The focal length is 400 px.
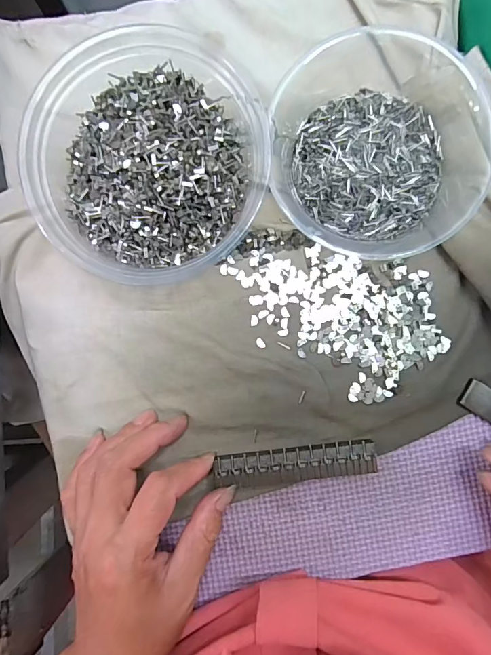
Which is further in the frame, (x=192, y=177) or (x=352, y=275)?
(x=352, y=275)

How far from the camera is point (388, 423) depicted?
0.805 feet

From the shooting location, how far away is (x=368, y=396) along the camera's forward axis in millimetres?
247

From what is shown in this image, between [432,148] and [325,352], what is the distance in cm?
13.7

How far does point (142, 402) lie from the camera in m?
0.250

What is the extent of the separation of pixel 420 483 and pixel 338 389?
77mm

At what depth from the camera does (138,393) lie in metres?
0.251

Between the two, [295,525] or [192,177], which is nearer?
[192,177]

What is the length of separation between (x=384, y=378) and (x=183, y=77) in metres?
0.213

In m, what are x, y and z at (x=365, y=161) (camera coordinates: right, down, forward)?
(0.071, -0.099, 0.238)

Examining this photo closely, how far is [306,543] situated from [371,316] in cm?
14.6

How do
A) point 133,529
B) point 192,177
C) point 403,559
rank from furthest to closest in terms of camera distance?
point 403,559 > point 192,177 > point 133,529

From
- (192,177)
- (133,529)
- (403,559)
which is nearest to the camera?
(133,529)

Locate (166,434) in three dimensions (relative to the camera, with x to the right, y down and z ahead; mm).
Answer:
(-46, 62, 233)

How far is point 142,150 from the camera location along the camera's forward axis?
21.4 centimetres

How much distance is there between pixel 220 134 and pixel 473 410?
22.5 centimetres

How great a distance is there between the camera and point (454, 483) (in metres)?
0.247

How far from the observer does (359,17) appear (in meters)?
0.268

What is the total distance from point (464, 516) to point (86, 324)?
0.867 ft

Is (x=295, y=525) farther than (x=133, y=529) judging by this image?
Yes

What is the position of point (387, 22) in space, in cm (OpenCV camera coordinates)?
(9.3, -20.0, 26.2)

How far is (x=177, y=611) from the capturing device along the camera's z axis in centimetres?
20.7

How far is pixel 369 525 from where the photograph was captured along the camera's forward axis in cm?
24.7
